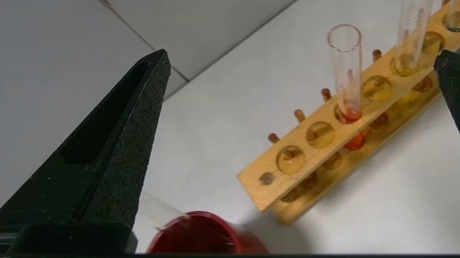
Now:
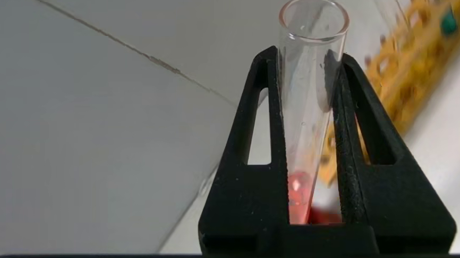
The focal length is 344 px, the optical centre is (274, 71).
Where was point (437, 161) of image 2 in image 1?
[388, 209]
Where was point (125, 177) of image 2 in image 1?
out of view
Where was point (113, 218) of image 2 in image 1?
out of view
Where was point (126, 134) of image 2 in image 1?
[5, 64]
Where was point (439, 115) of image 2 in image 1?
[404, 156]
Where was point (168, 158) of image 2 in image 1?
[59, 108]
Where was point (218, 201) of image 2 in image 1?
on the gripper
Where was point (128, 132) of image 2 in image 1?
[9, 61]
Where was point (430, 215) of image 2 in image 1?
on the gripper
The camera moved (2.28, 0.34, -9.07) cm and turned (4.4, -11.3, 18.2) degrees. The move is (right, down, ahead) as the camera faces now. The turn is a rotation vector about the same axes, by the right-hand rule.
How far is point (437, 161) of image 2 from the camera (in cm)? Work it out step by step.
Same point in image 1: (388, 209)
Lens distortion: small
With the camera's turn undone = (388, 209) rotated by (-4.4, 11.3, -18.2) degrees = (523, 196)
Shift in x = 523 - 437 = 86 px
Pixels from centre = 523 - 274 = 249 px
Depth = (focal length * move right - pixels from centre * move ahead) / shift = (344 * 2.28 - 249 * (-9.07)) / 86 = (784.32 - (-2258.43)) / 86 = 3042.75 / 86 = 35.4 cm
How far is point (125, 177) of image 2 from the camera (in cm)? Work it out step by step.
Same point in image 1: out of view, so can't triangulate
Depth by eye ≈ 45.4 cm
